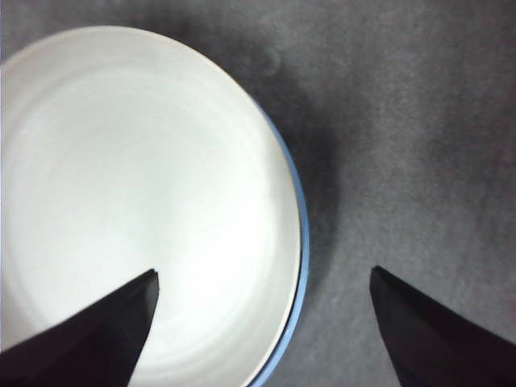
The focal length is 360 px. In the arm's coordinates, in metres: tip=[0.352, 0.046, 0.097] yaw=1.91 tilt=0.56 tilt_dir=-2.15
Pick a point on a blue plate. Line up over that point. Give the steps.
Blue plate: at (301, 199)
Going straight down, the gripper lands at: (302, 263)
Gap right in the picture ≈ 0.000 m
Gap up in the picture ≈ 0.029 m
Picture right, in the arm's axes = (cos(yaw), sin(yaw)) = (cos(1.91), sin(1.91)) = (-0.333, 0.943)
Picture up, in the arm's axes = (-sin(yaw), cos(yaw)) = (-0.943, -0.333)
Move = gap right × picture right + gap up × picture up = 0.000 × (-0.333, 0.943) + 0.029 × (-0.943, -0.333) = (-0.027, -0.010) m
Goal = tip + move = (0.352, 0.046) + (-0.027, -0.010) = (0.325, 0.036) m
Length of the move = √((-0.027)² + (-0.010)²) = 0.029 m
Lined up to begin with (within 0.02 m)? 0.029 ≥ 0.02, so no
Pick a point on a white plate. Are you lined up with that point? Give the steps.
White plate: at (137, 201)
Going straight down, the gripper lands at: (302, 263)
Gap right in the picture ≈ -0.105 m
Gap up in the picture ≈ 0.029 m
Picture right, in the arm's axes = (cos(yaw), sin(yaw)) = (cos(1.91), sin(1.91)) = (-0.333, 0.943)
Picture up, in the arm's axes = (-sin(yaw), cos(yaw)) = (-0.943, -0.333)
Move = gap right × picture right + gap up × picture up = -0.105 × (-0.333, 0.943) + 0.029 × (-0.943, -0.333) = (0.008, -0.109) m
Goal = tip + move = (0.352, 0.046) + (0.008, -0.109) = (0.360, -0.063) m
Length of the move = √(0.008² + (-0.109)²) = 0.109 m
Lined up (within 0.02 m)? 0.109 ≥ 0.02, so no
